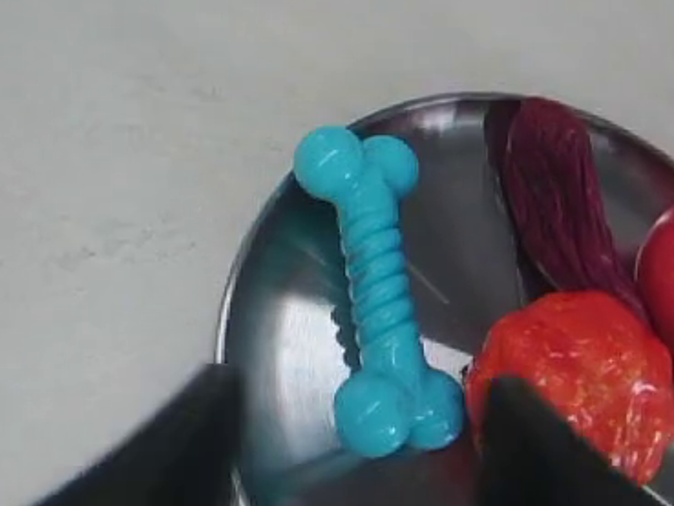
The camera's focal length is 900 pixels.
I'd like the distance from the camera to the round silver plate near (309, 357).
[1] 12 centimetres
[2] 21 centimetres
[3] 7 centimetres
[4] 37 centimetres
[4] 37 centimetres

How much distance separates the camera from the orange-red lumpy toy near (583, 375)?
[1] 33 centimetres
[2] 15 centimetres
[1] 33 centimetres

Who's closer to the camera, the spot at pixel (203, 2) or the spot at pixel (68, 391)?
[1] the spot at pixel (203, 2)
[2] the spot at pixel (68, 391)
[2] the spot at pixel (68, 391)

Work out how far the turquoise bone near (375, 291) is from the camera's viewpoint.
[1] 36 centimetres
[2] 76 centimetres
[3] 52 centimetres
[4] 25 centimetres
[1] 36 centimetres

